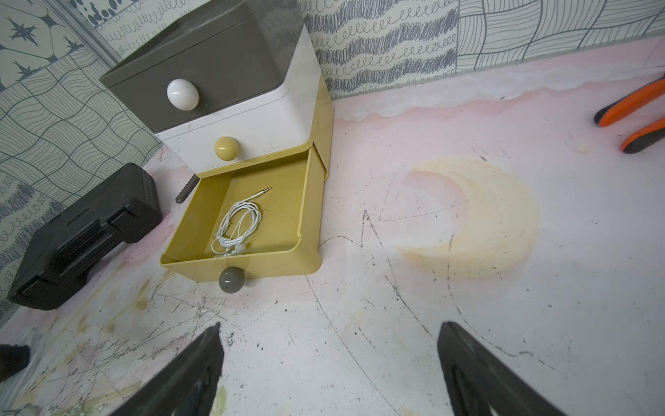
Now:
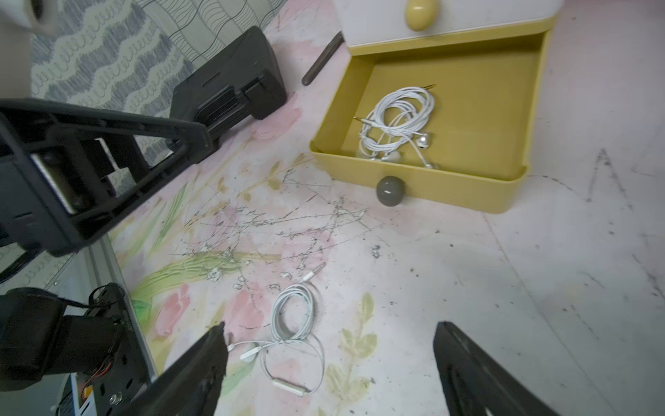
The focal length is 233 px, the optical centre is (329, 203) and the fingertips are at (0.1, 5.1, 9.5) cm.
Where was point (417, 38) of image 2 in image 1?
[238, 162]
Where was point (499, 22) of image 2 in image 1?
[280, 147]
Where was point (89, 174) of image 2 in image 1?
out of view
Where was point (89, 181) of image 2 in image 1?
out of view
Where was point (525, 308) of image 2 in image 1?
[333, 343]
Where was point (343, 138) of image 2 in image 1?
[206, 241]
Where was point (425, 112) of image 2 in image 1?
[263, 209]
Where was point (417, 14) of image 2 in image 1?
[223, 151]
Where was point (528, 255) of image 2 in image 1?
[332, 298]
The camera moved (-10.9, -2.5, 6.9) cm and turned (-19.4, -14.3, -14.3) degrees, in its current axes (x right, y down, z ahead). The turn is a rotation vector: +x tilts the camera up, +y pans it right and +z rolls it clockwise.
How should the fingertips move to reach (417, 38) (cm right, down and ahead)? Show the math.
In image 1: (238, 162)
Lens distortion: small
Without the rotation = (238, 162) rotated by (19.4, 14.3, 14.3) degrees = (316, 61)
Shift in x = 316 - 417 = -101 px
Pixels from centre = 316 - 329 = -13 px
Depth = (focal length × move right - pixels from centre × move ahead) / shift = (233 × (-10.9) - (-13) × 6.9) / (-101) = (-2539.7 - (-89.7)) / (-101) = -2450 / (-101) = 24.3 cm
Right of the camera ≈ 9.3 cm
Down from the camera ≈ -16.0 cm
From the fingertips = (right, down, depth) - fingertips = (9.3, -16.0, 24.3) - (0.1, 5.1, 9.5) = (9.2, -21.1, 14.8) cm
Is that point where the fingertips would close? no
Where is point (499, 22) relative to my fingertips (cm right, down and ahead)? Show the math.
In image 1: (280, 147)
Lens distortion: small
Without the rotation = (280, 147) rotated by (19.4, 14.3, 14.3) degrees = (364, 49)
Shift in x = 364 - 499 = -135 px
Pixels from centre = 364 - 329 = 35 px
Depth = (focal length × move right - pixels from centre × move ahead) / shift = (233 × (-10.9) - 35 × 6.9) / (-135) = (-2539.7 - 241.5) / (-135) = -2781.2 / (-135) = 20.6 cm
Right of the camera ≈ 15.2 cm
Down from the camera ≈ -15.0 cm
From the fingertips = (right, down, depth) - fingertips = (15.2, -15.0, 20.6) - (0.1, 5.1, 9.5) = (15.1, -20.1, 11.1) cm
Is that point where the fingertips would close? no
